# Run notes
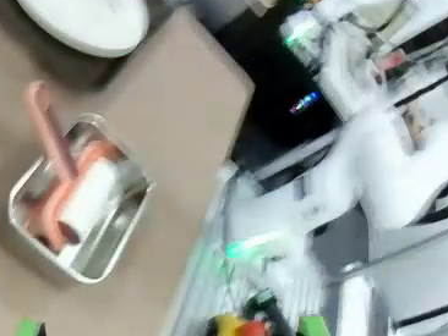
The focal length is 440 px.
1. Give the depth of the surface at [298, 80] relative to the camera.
Approximately 183.5 centimetres
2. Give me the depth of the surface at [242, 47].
Approximately 177.5 centimetres
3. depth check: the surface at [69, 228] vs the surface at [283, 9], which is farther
The surface at [283, 9]
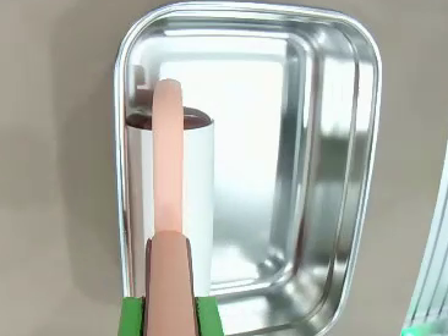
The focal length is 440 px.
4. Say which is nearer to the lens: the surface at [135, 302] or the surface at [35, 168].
The surface at [135, 302]
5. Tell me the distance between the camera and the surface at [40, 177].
Approximately 22.6 centimetres
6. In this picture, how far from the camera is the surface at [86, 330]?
Approximately 26.3 centimetres
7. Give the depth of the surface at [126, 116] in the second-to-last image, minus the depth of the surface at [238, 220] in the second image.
36.6 centimetres
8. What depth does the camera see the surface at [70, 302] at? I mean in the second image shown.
Approximately 25.3 centimetres
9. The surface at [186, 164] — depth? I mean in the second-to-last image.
Approximately 70.1 centimetres
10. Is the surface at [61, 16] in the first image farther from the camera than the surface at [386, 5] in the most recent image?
Yes
